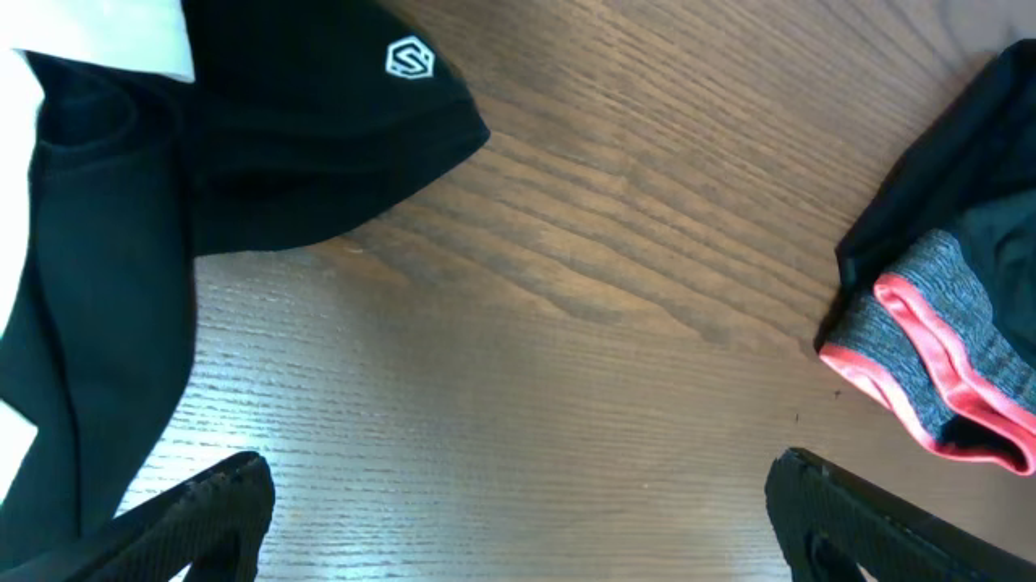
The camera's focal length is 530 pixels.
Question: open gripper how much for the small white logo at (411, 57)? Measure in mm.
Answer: 17 millimeters.

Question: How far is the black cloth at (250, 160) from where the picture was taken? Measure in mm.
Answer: 169 millimeters.

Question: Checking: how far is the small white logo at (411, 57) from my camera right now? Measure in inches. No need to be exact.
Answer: 8 inches.

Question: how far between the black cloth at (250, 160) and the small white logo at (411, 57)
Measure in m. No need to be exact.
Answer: 0.07 meters.

